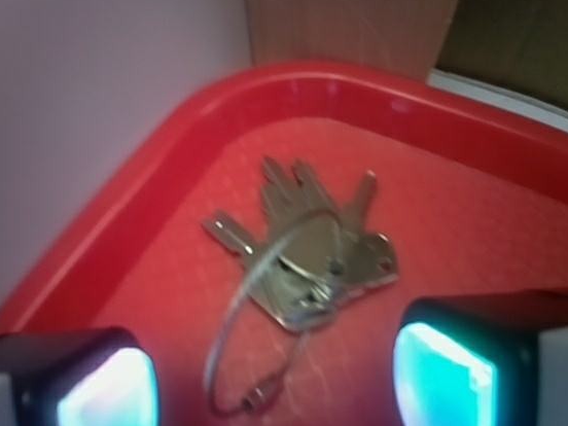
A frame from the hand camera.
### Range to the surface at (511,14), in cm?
About 13.4 centimetres.

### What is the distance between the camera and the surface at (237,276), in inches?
Looks like 4.2 inches.

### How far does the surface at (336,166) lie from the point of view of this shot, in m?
Roughly 0.128 metres from the viewpoint.

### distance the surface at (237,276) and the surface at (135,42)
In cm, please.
I get 7.8 centimetres.

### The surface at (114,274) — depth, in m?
The depth is 0.104 metres.

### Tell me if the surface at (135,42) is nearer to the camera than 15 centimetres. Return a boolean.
True

